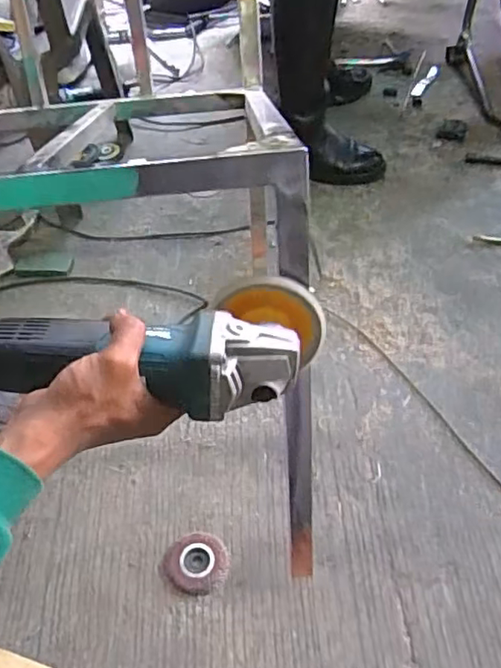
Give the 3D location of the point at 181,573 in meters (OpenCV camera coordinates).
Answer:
(-0.101, 0.348, 0.808)

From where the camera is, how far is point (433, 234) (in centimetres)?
135.7

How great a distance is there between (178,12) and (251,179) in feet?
6.709

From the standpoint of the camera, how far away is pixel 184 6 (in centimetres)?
219.8

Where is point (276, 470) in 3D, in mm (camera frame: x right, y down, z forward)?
(42, 226, 939)

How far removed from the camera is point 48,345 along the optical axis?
42.9 centimetres

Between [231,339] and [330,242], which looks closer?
[231,339]

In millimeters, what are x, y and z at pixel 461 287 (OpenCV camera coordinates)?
(437, -93, 1239)

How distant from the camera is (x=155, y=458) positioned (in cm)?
96.8

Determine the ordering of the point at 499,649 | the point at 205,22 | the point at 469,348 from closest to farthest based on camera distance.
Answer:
the point at 499,649 → the point at 469,348 → the point at 205,22

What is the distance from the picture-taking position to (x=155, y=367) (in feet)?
1.384

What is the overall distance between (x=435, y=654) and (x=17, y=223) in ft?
4.039

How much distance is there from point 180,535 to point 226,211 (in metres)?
0.830

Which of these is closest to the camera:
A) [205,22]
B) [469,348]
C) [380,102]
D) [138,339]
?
[138,339]

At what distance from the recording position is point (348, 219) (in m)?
1.410

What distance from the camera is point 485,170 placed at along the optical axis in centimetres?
151.7

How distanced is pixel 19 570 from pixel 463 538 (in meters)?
0.673

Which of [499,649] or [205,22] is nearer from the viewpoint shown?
[499,649]

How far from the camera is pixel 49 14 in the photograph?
120.5 centimetres

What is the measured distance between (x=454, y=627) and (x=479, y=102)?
1487 mm

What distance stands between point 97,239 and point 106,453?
57.4cm

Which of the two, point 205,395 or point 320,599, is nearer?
point 205,395

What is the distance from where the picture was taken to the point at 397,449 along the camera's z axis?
3.149 feet
